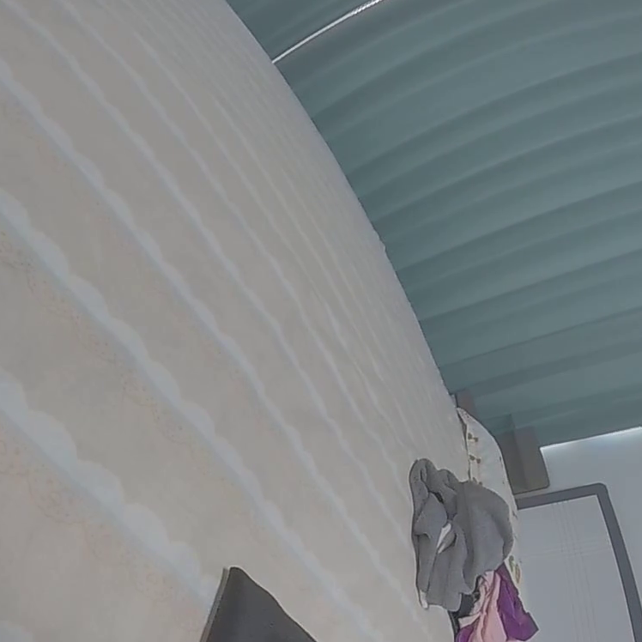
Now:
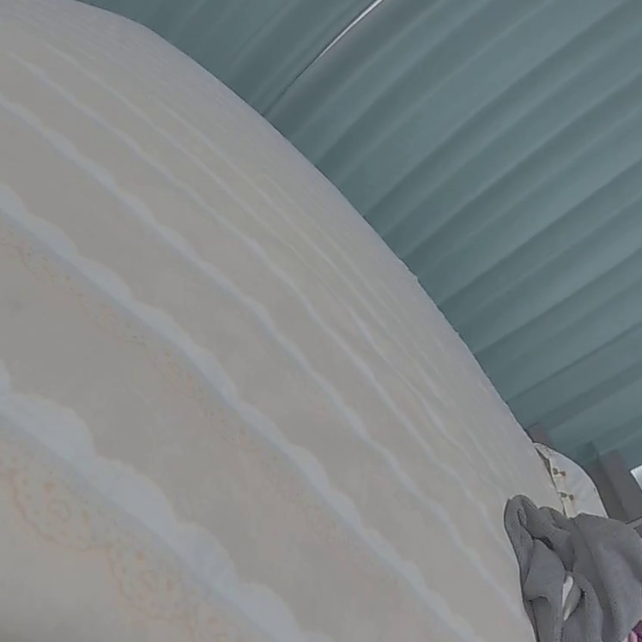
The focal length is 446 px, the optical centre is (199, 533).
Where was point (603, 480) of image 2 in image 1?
[512, 450]
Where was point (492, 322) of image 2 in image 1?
[446, 294]
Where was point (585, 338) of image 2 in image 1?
[525, 326]
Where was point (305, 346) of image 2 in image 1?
[297, 349]
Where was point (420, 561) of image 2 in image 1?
[344, 497]
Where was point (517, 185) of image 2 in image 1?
[497, 180]
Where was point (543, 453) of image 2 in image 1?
[463, 418]
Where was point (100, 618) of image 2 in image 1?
[217, 508]
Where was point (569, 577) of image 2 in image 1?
[448, 524]
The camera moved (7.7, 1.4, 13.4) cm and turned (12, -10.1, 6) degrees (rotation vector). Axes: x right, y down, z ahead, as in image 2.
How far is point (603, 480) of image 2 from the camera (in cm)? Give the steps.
Same point in image 1: (512, 450)
Lens distortion: too large to triangulate
Depth by eye ≈ 119.4 cm
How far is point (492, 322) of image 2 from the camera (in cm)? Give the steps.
Same point in image 1: (446, 294)
Lens distortion: too large to triangulate
Depth by eye ≈ 116.7 cm
